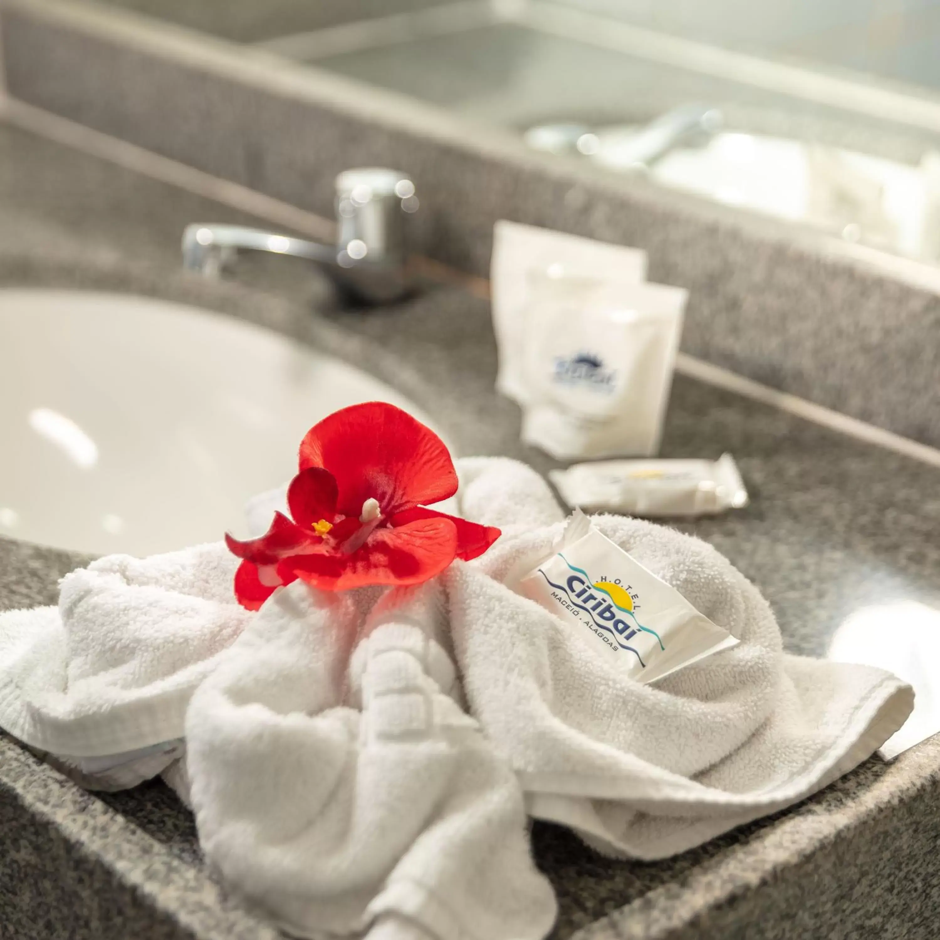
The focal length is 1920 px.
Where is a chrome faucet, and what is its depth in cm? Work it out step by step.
Pixel: (352, 248)
Endpoints: (182, 254), (406, 227)
Span in pixels = sqrt((406 - 182)^2 + (254 - 227)^2) = 226 px
True span: about 14.3 cm
Depth = focal length * true span / span in pixels = 1920 * 14.3 / 226 = 121.5 cm
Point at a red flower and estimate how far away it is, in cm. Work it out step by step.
Pixel: (361, 510)
Endpoints: (235, 576), (451, 463)
Span in pixels = sqrt((451 - 235)^2 + (576 - 463)^2) = 244 px
True span: about 9.9 cm
Depth = focal length * true span / span in pixels = 1920 * 9.9 / 244 = 77.9 cm
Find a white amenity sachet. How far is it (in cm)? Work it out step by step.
Pixel: (620, 606)
Endpoints: (549, 557), (703, 657)
Span in pixels = sqrt((703 - 549)^2 + (657 - 557)^2) = 184 px
True span: about 7.5 cm
Depth = focal length * true span / span in pixels = 1920 * 7.5 / 184 = 78.3 cm
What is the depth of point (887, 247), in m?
1.076
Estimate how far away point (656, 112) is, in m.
1.326
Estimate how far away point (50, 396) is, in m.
1.278
